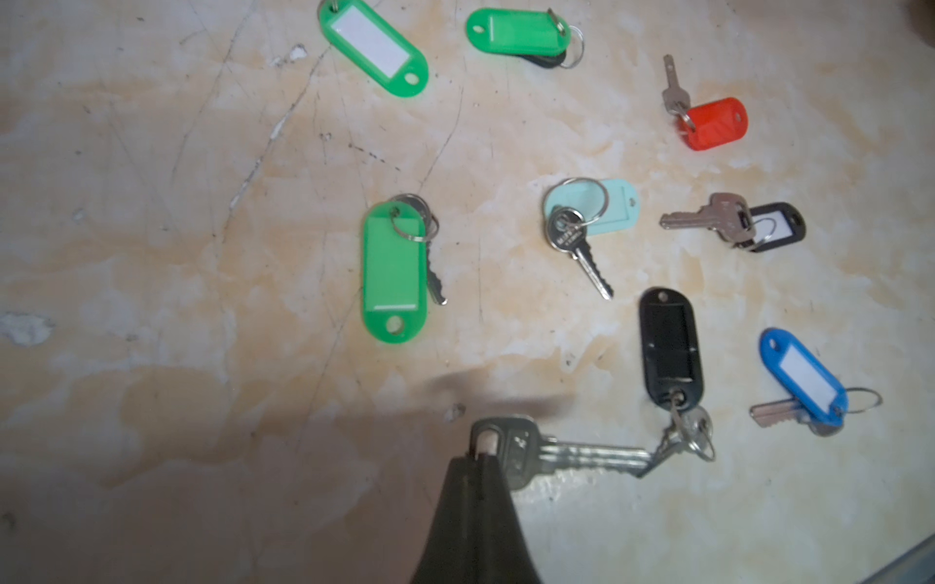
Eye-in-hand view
Sweeping upward from the bottom border of the picture, would the red-tagged key near (719, 118) be reached after the bare silver key near (566, 236)?

yes

Sweeping your eyes across the image from right to left, which do you reach first, the red-tagged key near (719, 118) or the bare silver key near (566, 236)?

the red-tagged key

If a reach ended at the red-tagged key near (719, 118) instead of the bare silver key near (566, 236), which way must the arm go to fix it, right or left?

left

